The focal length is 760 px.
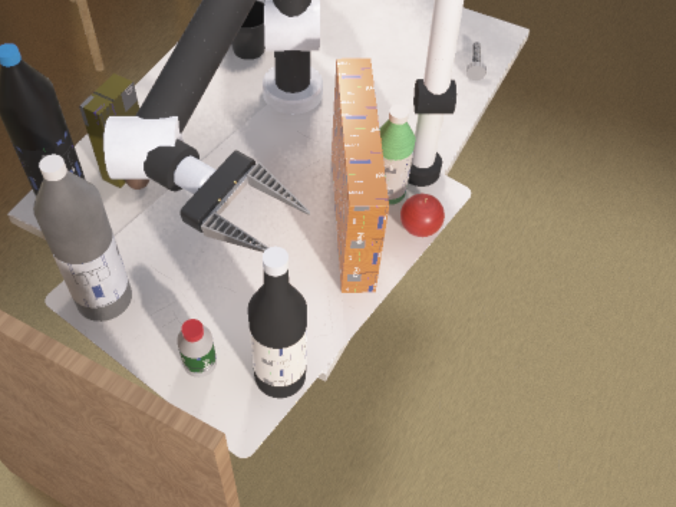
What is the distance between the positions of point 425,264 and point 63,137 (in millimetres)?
1089

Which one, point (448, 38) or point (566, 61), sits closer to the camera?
point (448, 38)

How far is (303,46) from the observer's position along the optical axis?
1309 millimetres

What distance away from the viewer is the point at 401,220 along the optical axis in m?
1.249

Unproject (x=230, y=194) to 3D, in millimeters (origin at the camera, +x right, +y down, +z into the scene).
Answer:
(-143, -78, 996)

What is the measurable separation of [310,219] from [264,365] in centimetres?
34.2

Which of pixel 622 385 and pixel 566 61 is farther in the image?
pixel 566 61

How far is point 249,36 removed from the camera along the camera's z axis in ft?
4.757

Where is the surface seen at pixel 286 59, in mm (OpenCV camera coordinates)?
(-92, -344, 1342)

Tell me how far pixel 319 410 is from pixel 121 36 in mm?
1470

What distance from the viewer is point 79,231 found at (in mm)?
971

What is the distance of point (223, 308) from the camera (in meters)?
1.172

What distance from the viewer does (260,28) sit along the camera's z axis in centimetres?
144.2

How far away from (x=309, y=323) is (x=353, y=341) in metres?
0.715

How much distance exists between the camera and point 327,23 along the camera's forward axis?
62.31 inches

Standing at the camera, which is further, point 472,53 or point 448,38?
point 472,53

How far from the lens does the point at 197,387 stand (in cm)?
109.3

